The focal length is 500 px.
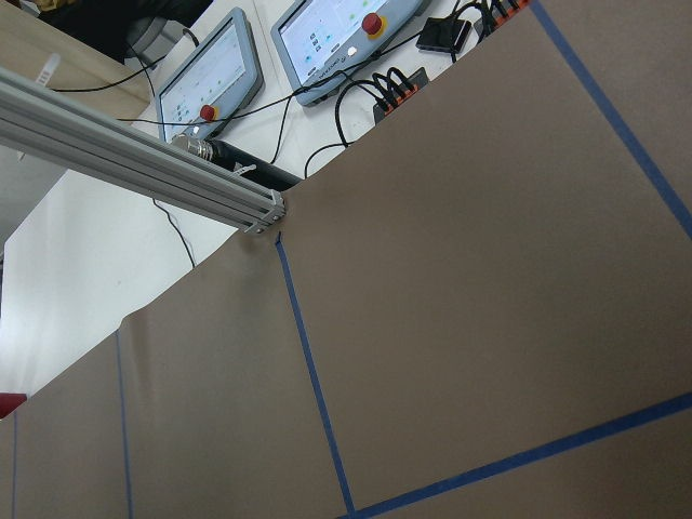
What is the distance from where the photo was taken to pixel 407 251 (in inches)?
21.32

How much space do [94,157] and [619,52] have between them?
0.504 meters

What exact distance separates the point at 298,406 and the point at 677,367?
0.382m

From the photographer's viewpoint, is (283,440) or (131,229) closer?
(283,440)

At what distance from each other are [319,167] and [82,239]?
79.3 cm

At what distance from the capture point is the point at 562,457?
406mm

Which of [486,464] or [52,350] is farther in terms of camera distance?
[52,350]

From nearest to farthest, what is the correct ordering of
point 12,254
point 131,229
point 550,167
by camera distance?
1. point 550,167
2. point 131,229
3. point 12,254

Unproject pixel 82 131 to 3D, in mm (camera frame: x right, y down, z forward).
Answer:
(-246, -118, 464)

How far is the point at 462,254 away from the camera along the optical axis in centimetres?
50.1

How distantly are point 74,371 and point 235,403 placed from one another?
46.1 centimetres

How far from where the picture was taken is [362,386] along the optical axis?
1.766 feet

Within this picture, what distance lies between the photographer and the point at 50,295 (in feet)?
4.309

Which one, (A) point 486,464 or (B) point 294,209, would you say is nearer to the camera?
(A) point 486,464

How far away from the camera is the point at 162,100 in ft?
3.655

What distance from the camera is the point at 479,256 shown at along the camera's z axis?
0.489 metres

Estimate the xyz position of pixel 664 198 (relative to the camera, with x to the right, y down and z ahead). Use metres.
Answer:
(0.256, -0.048, 0.403)

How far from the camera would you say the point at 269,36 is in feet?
3.162

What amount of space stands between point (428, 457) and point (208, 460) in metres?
0.329

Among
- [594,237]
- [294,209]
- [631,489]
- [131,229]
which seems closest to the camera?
[631,489]

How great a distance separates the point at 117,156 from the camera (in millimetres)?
501

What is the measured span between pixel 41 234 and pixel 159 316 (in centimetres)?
88.3

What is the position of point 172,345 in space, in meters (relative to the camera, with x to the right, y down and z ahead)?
(-0.266, 0.133, 0.761)
